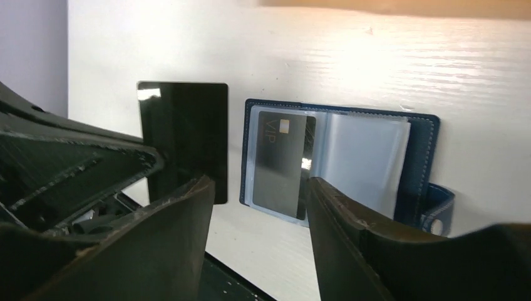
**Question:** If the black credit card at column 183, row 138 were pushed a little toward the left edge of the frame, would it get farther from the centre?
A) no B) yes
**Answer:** B

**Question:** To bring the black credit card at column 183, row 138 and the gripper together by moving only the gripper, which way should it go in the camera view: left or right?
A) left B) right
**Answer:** A

